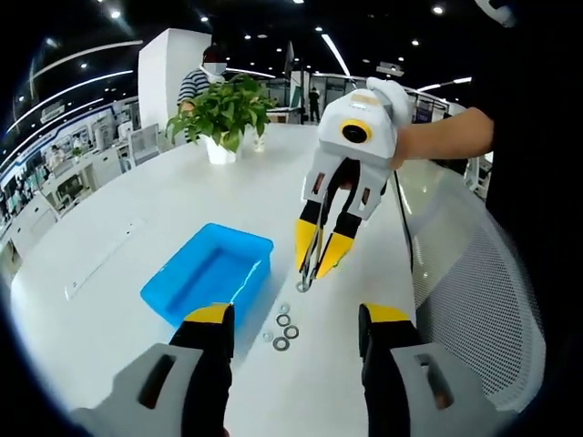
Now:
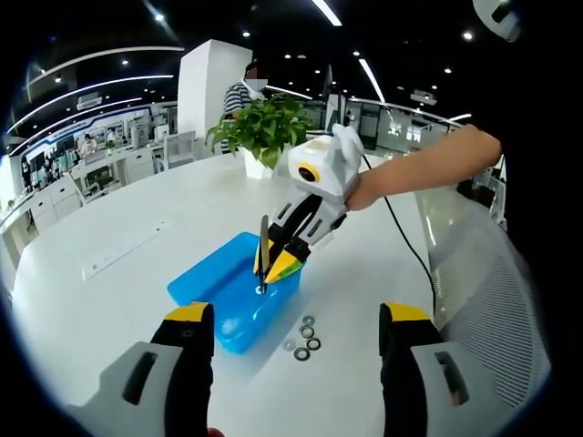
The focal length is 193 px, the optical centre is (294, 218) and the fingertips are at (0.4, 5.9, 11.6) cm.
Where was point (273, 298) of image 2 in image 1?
[246, 287]
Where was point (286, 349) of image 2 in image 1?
[264, 339]
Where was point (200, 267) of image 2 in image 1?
[170, 266]
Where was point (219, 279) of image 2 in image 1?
[191, 275]
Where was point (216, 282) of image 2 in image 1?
[188, 279]
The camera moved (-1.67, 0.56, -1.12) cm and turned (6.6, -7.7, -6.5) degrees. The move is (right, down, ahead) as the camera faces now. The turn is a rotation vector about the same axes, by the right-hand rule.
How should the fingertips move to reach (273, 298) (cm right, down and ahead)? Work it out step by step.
Same point in image 1: (246, 287)
Lens distortion: too large to triangulate
Estimated depth: about 21.4 cm
Right of the camera: about -2.5 cm
Down from the camera: about 9.4 cm
From the fingertips = (right, down, depth) - fingertips = (-2.5, 9.4, 21.4) - (0.4, 5.9, 11.6) = (-2.9, 3.5, 9.8) cm
Between the fingers? no
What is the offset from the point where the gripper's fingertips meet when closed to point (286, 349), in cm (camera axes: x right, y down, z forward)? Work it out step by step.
Same point in image 1: (264, 339)
Lens distortion: too large to triangulate
Estimated depth: about 19.3 cm
Right of the camera: about -1.0 cm
Down from the camera: about 15.7 cm
From the fingertips = (right, down, depth) - fingertips = (-1.0, 15.7, 19.3) - (0.4, 5.9, 11.6) = (-1.4, 9.8, 7.7) cm
Between the fingers? no
